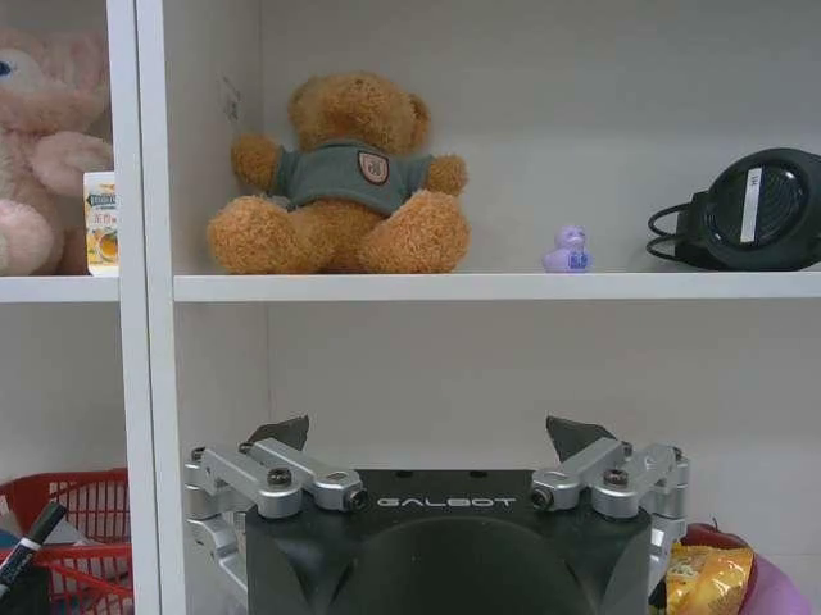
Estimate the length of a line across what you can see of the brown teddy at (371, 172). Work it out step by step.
Real size ≈ 22.1 cm
Edge pixels: (236, 172), (466, 172)
Apparent size = 466 − 236 = 230 px
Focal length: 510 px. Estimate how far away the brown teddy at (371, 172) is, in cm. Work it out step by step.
Distance = focal length × real size ÷ apparent size = 510 × 22.1 ÷ 230 = 49.0 cm
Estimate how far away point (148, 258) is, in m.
0.352
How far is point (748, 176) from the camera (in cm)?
40.4
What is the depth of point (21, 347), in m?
0.597
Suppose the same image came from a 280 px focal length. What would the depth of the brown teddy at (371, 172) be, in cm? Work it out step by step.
Distance = focal length × real size ÷ apparent size = 280 × 22.1 ÷ 230 = 26.9 cm
